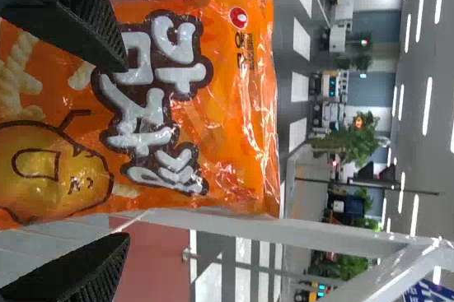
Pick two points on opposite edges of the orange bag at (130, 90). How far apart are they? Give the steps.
Physical size: about 14.0 cm
Endpoints: (126, 1), (136, 209)
Apparent size = sqrt((136 - 126)^2 + (209 - 1)^2) = 208 px
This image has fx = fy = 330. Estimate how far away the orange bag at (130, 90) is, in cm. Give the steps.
Depth = focal length * physical size / apparent size = 330 * 14.0 / 208 = 22.2 cm
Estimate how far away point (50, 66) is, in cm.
18.1
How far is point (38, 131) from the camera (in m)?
0.18
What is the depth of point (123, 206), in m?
0.23
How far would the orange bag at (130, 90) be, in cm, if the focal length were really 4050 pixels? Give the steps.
Depth = focal length * physical size / apparent size = 4050 * 14.0 / 208 = 272.6 cm
